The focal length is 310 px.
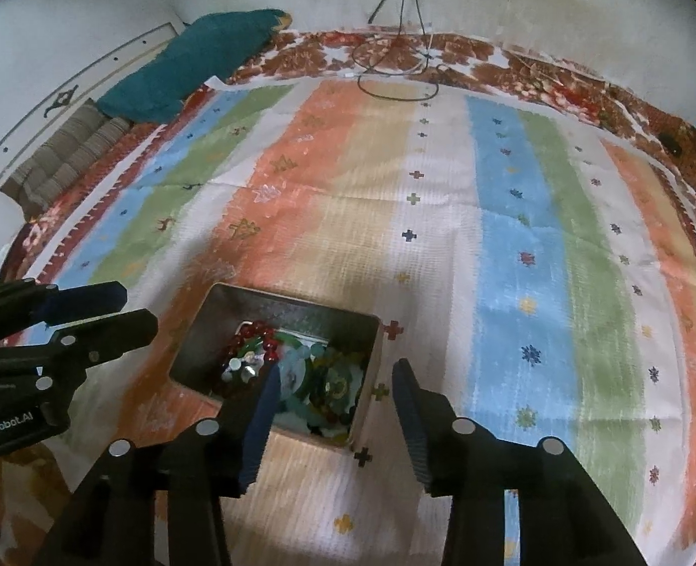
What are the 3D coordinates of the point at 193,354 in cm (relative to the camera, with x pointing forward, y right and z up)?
(21.6, -12.1, -5.5)

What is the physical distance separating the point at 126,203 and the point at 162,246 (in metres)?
0.185

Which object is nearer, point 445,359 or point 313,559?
point 313,559

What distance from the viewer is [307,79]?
2.014 ft

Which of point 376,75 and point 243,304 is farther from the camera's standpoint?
point 376,75

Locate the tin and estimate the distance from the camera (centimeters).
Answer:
[202,339], 22.5 centimeters

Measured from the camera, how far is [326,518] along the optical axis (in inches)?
6.95

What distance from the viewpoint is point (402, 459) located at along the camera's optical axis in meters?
0.204

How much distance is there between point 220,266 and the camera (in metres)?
0.315

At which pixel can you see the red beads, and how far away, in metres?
(266,344), 0.260 metres

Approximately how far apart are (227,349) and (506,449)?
0.246 m

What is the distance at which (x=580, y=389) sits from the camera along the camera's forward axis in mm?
217

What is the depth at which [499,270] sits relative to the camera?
295 mm

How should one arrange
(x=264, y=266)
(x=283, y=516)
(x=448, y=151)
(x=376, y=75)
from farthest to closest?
(x=376, y=75)
(x=448, y=151)
(x=264, y=266)
(x=283, y=516)

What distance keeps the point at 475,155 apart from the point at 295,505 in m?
0.484

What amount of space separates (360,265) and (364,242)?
3.1 centimetres

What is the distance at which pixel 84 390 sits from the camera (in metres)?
0.232

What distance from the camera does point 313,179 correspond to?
1.299ft

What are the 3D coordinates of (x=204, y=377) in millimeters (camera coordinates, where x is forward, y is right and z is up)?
(230, -120, -78)
